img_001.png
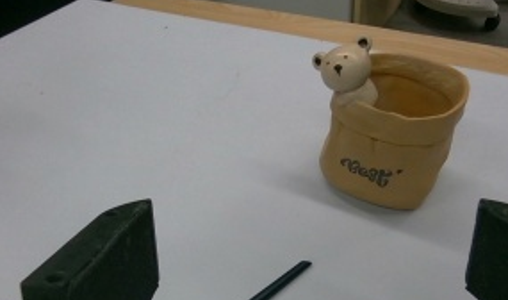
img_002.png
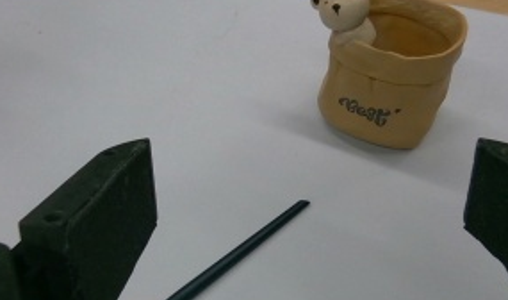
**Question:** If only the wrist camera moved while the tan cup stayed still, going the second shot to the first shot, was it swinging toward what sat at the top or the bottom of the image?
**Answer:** The top.

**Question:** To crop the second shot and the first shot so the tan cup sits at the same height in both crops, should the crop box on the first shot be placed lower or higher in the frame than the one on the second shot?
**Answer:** Lower.

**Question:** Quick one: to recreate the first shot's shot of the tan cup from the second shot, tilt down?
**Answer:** No.

